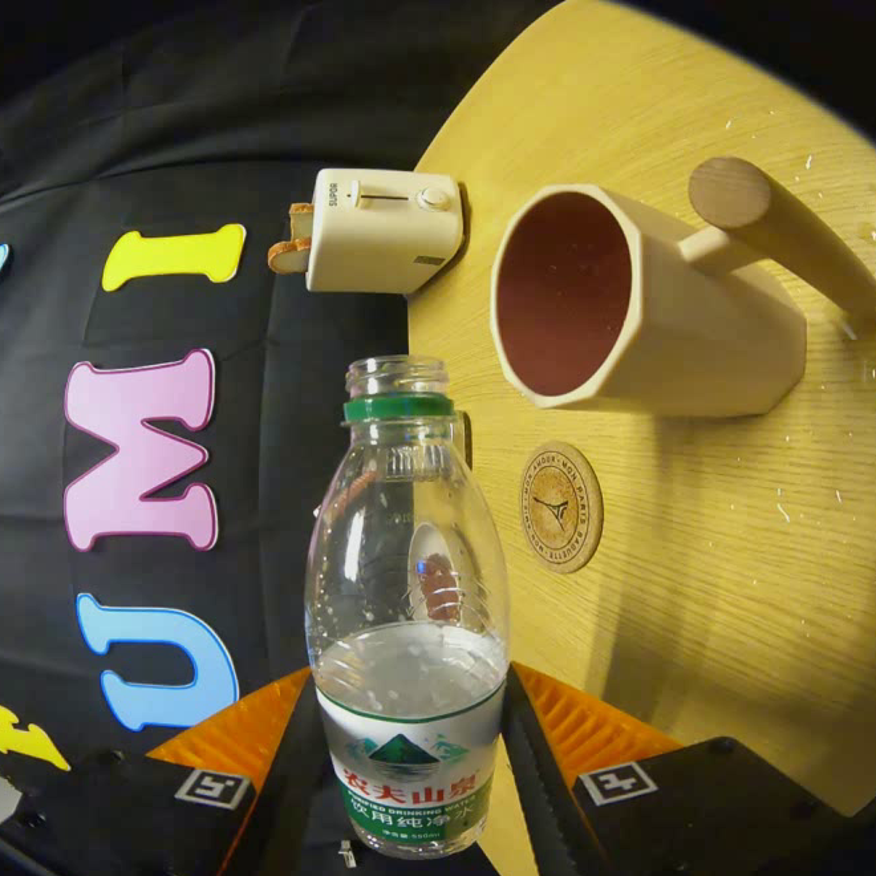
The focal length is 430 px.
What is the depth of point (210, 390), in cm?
61.8
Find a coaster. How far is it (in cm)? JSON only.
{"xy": [562, 507], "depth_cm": 27.7}
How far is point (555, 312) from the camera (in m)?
0.145
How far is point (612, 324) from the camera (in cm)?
14.7
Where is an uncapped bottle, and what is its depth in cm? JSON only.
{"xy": [408, 597], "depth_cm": 10.4}
